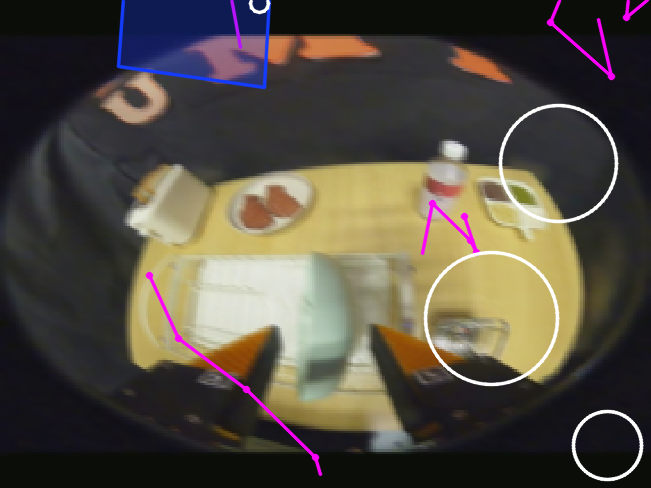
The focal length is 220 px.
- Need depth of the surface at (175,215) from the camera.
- around 398 mm
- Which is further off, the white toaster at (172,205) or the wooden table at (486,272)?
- the white toaster
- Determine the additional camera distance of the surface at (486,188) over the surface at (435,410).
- around 291 mm
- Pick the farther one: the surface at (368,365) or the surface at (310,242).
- the surface at (310,242)
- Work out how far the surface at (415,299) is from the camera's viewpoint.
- around 300 mm
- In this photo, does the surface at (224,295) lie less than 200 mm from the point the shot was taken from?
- no
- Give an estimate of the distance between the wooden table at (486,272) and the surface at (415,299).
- around 144 mm
